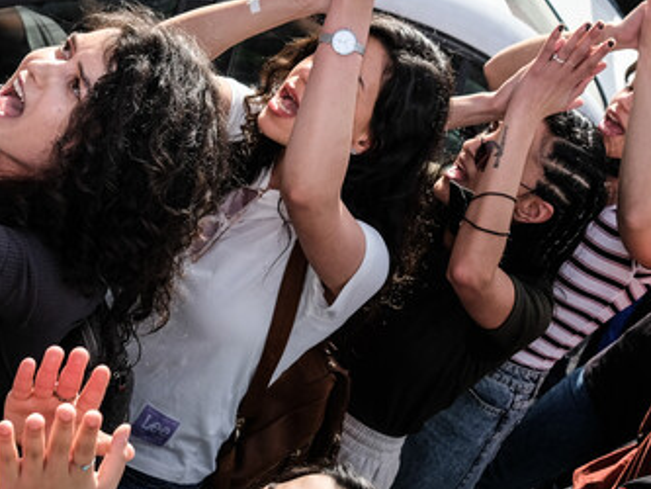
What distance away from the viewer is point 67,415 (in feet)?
5.16

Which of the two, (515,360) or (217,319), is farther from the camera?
(515,360)

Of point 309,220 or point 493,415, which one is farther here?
point 493,415

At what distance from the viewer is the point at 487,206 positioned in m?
2.66

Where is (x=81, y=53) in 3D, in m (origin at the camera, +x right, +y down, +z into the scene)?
(-0.39, -0.30, 2.15)

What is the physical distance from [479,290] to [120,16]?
915 mm

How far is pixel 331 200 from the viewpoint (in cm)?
229

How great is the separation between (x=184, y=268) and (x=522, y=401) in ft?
3.51

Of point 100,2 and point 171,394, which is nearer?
point 171,394

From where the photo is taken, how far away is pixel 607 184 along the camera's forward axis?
3.15 metres

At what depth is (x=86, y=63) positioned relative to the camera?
7.01ft

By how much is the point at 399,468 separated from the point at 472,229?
0.73 m

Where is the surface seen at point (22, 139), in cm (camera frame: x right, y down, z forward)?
(-47, -16, 212)

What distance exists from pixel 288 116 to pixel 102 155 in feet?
1.77

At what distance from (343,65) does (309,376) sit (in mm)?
644

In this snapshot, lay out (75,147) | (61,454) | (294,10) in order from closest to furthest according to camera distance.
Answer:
1. (61,454)
2. (75,147)
3. (294,10)

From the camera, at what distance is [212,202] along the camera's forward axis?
225 centimetres

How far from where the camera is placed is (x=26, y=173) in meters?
2.11

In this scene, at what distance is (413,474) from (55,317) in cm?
130

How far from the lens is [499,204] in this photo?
2665 millimetres

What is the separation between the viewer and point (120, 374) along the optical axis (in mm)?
2168

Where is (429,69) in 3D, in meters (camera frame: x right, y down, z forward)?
(0.20, -0.34, 2.56)

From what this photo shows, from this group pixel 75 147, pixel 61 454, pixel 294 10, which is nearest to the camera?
pixel 61 454
